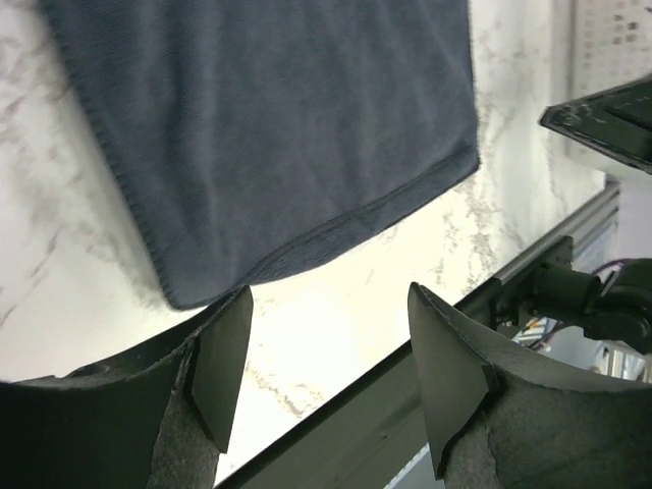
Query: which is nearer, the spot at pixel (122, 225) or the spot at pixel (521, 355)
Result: the spot at pixel (521, 355)
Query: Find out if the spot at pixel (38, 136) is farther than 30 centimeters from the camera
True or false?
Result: false
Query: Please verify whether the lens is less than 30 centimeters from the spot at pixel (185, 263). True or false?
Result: true
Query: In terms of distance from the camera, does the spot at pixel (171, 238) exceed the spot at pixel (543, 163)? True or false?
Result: false
